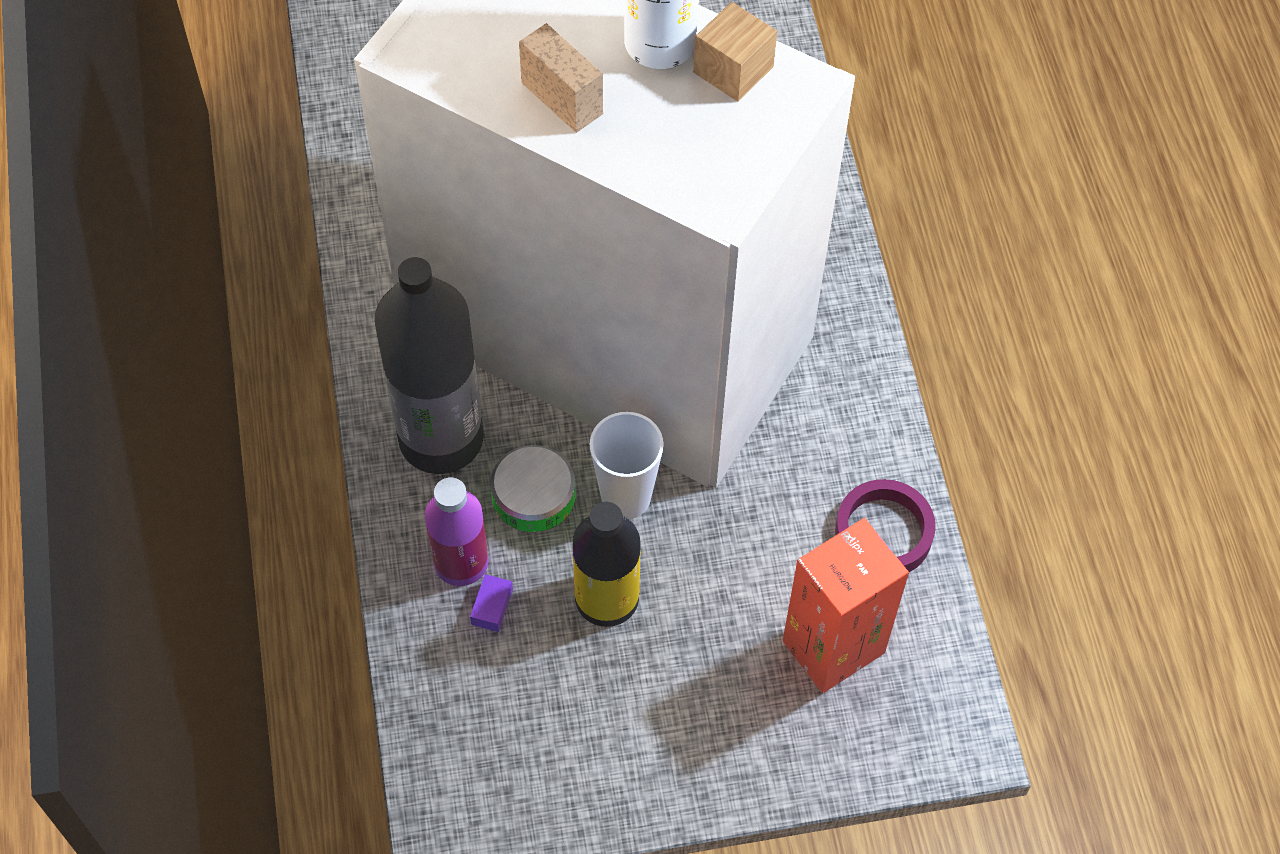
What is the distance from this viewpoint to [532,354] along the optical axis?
2.05m

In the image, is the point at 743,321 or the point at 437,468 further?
the point at 437,468

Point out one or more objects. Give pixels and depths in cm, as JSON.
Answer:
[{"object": "block", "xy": [491, 603], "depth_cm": 199.2}, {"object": "bottle", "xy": [606, 566], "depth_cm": 188.9}]

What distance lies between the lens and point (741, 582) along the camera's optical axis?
2.03m

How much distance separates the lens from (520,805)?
1915 millimetres

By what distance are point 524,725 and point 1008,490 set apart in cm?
133.6

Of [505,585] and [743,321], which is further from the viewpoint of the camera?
[505,585]

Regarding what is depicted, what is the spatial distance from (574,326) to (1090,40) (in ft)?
6.10

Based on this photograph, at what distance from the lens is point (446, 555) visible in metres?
1.96

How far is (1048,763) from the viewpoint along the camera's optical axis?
2886mm

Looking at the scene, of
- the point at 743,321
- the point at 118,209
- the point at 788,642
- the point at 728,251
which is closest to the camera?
the point at 728,251

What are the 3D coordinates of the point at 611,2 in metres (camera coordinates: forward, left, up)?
(1.818, 0.025, 0.378)

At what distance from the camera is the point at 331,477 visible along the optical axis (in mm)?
3094

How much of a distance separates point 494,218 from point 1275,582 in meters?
1.63

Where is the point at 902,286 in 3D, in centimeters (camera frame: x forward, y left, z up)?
(326.9, -42.1, 22.5)

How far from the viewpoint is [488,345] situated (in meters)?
2.09

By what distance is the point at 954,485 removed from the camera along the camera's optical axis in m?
3.10

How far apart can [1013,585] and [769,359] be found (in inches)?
44.44
